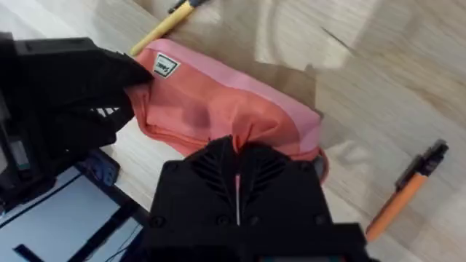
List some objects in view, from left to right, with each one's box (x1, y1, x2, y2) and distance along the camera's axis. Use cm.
- yellow pen: [130, 0, 206, 56], 28.3 cm
- orange pen: [366, 140, 449, 241], 24.1 cm

